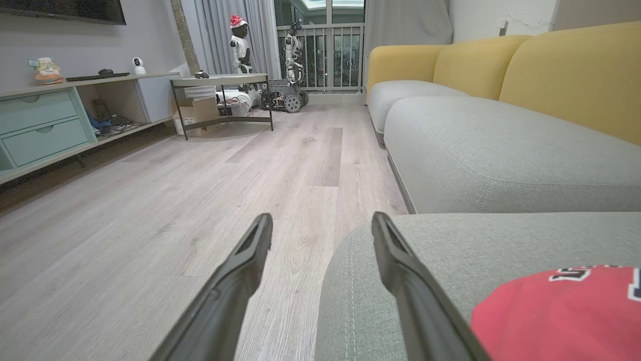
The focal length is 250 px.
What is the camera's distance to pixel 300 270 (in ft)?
2.453

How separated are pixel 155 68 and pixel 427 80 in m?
2.654

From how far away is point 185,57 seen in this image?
2.745m

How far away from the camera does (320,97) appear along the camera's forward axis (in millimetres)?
3600

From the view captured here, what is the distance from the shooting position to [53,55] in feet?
5.006

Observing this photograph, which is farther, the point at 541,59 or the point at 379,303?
the point at 541,59

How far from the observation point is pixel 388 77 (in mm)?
2571

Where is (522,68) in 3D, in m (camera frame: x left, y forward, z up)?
(-0.990, 1.204, 0.549)

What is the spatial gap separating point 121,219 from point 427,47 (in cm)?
273.5

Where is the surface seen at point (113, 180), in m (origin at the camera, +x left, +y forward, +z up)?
(1.172, 1.403, 0.002)

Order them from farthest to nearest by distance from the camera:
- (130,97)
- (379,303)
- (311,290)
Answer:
1. (130,97)
2. (311,290)
3. (379,303)

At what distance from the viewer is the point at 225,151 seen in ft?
5.850

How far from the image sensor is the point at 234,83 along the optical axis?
194.3 centimetres

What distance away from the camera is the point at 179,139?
2109 millimetres

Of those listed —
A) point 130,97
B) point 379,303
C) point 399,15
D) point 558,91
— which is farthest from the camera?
point 399,15

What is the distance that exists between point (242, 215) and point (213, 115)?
5.213 ft

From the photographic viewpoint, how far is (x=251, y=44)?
3.319 metres

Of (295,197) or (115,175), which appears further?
(115,175)

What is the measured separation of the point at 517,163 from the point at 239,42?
3.252 meters

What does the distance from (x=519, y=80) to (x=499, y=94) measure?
20.3cm

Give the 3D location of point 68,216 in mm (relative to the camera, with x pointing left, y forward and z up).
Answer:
(1100, 1068, -156)

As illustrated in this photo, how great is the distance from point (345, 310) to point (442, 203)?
455 mm

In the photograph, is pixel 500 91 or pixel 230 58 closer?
pixel 500 91
